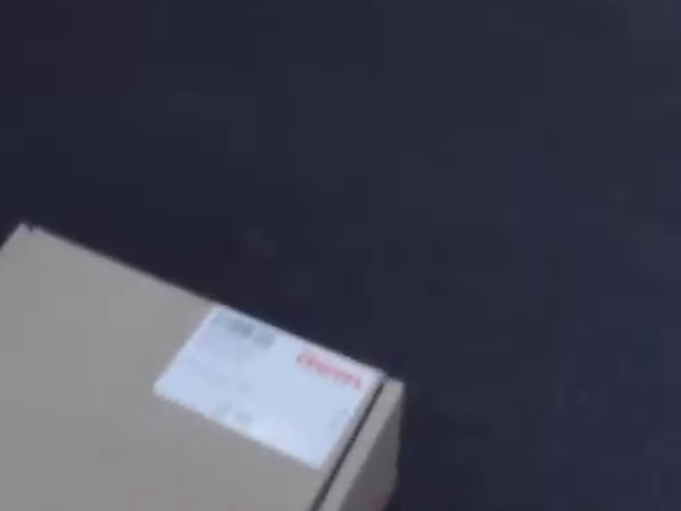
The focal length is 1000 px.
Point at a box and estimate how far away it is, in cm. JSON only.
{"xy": [176, 464], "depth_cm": 33.6}
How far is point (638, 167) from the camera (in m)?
0.54
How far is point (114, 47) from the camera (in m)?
0.62
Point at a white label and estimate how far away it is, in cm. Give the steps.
Location: (271, 387)
Edge pixels: (185, 346), (349, 421)
Size in the image = √((349 - 185)² + (421 - 346)²) = 180 px
Real size ≈ 6.7 cm
Distance = focal length · real size / size in the image = 1000 · 6.7 / 180 = 37.2 cm
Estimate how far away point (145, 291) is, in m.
0.38
